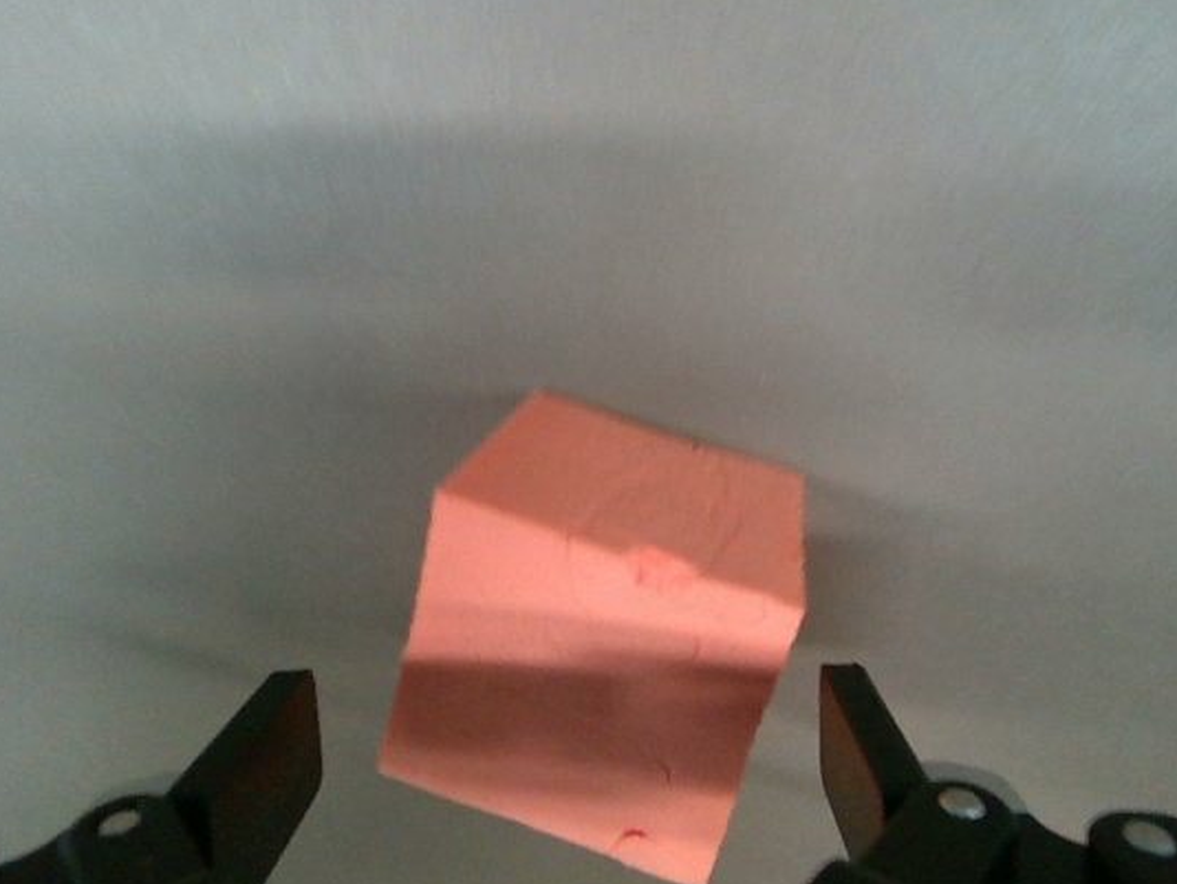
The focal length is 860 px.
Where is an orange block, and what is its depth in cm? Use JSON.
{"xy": [609, 600], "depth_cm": 13.8}
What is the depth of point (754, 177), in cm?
17.6
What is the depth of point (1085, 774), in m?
0.200
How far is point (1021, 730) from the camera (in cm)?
19.9
